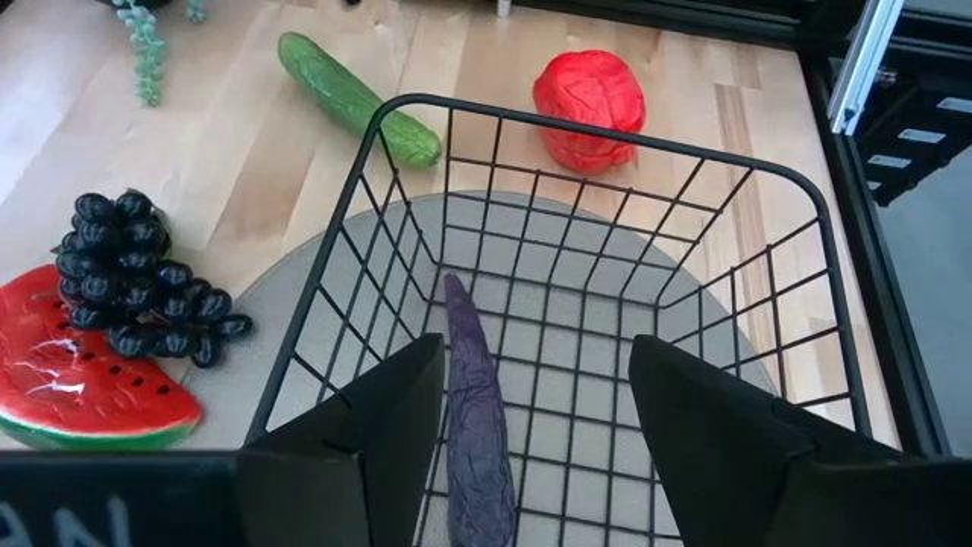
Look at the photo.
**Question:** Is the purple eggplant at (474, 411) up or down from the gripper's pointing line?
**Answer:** Down.

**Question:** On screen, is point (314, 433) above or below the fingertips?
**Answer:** Below.

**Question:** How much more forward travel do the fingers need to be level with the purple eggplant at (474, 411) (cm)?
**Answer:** 13.2 cm.

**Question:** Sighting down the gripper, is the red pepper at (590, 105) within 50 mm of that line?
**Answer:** No.

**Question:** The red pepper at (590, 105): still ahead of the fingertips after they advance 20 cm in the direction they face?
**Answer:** Yes.

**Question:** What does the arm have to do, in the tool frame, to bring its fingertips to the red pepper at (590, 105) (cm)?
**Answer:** 5.9 cm right, 5.2 cm up, 27.3 cm forward.

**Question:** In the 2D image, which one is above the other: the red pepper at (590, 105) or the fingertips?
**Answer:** The red pepper at (590, 105).

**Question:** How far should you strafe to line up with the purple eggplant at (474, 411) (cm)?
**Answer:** 1.9 cm left.

